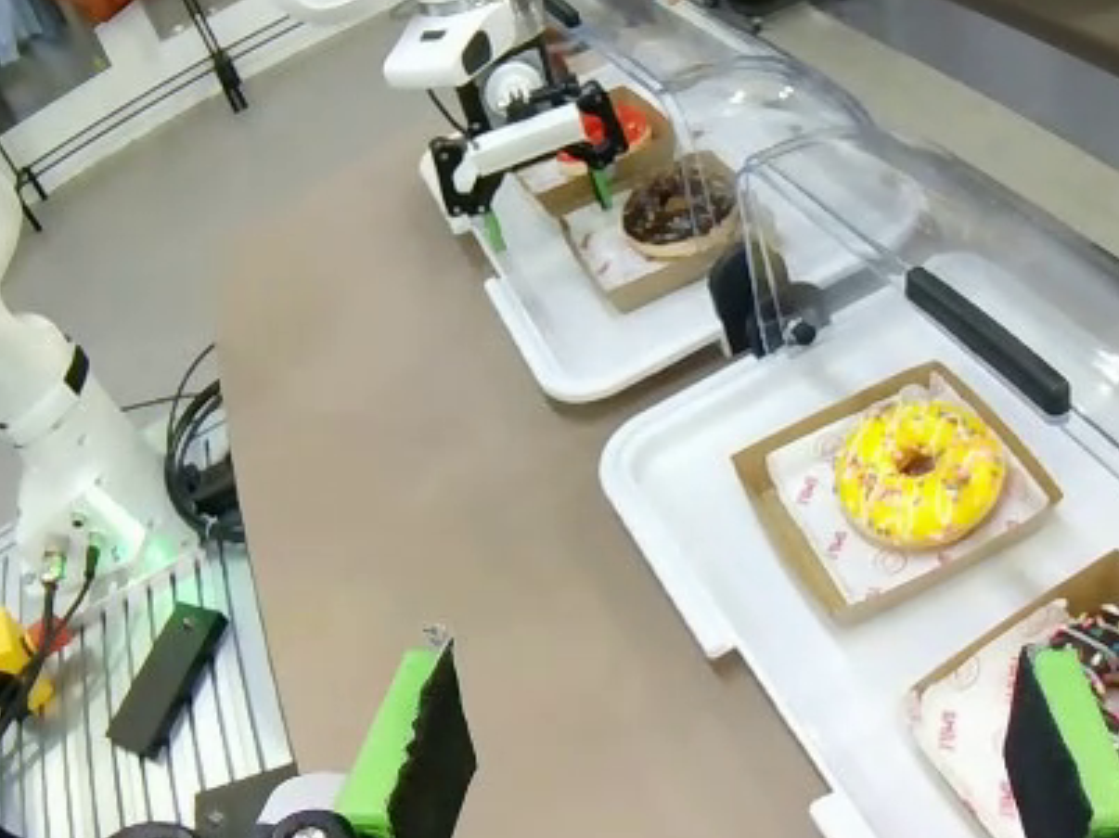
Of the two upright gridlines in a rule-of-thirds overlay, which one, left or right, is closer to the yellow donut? right
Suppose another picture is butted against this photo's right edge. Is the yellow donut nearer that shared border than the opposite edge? yes
